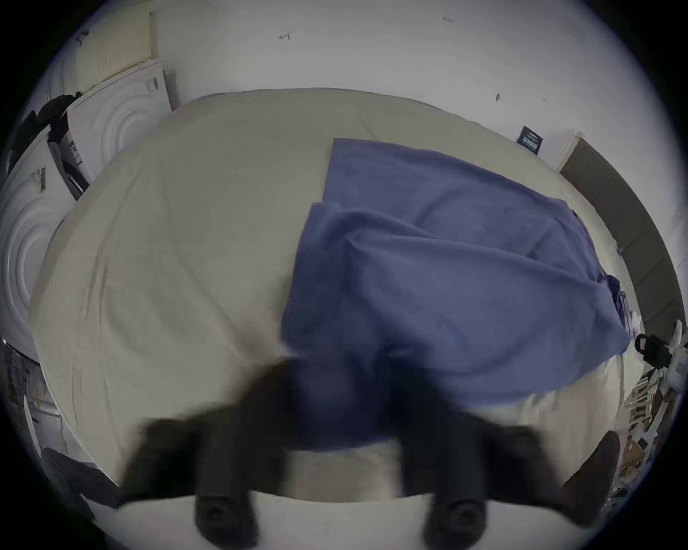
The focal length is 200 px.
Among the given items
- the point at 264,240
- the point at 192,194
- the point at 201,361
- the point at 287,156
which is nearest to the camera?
the point at 201,361

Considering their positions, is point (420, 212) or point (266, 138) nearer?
point (420, 212)

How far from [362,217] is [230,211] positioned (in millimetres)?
125

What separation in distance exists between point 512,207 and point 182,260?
15.42 inches

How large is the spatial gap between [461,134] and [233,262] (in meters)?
0.608

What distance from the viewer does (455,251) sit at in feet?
0.579

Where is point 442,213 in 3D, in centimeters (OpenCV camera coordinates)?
(10.2, -6.5, 18.9)

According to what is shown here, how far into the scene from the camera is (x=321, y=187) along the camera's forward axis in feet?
0.623

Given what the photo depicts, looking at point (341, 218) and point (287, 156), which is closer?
point (341, 218)

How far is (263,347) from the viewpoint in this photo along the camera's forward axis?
0.116 meters

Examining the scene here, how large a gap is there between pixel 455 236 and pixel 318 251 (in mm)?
138

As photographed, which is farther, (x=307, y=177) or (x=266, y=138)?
(x=266, y=138)

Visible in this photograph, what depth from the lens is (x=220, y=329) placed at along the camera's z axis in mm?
116

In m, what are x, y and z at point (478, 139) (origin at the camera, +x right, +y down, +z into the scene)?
(0.389, -0.398, 0.418)

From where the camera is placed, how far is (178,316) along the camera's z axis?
0.376ft

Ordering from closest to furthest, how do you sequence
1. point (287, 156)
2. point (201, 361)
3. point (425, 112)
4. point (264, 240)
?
point (201, 361) < point (264, 240) < point (287, 156) < point (425, 112)

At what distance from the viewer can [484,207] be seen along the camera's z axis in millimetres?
205

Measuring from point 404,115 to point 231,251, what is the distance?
0.524 metres

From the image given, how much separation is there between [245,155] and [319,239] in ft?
0.590

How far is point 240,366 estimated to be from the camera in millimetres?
107

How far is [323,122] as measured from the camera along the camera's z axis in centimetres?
29.6

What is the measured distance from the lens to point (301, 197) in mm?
180

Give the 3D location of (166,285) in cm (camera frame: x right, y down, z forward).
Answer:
(-14.6, 0.8, 12.4)
